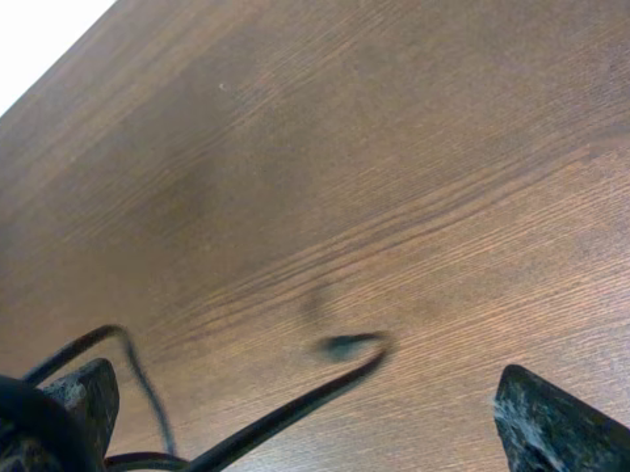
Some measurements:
- the surface at (x=127, y=352) → the surface at (x=360, y=430) length: 26.9 cm
- depth offset the surface at (x=80, y=252) relative to the surface at (x=360, y=430): 16.7 cm
- nearer item, the surface at (x=383, y=255) vs the surface at (x=13, y=278): the surface at (x=383, y=255)
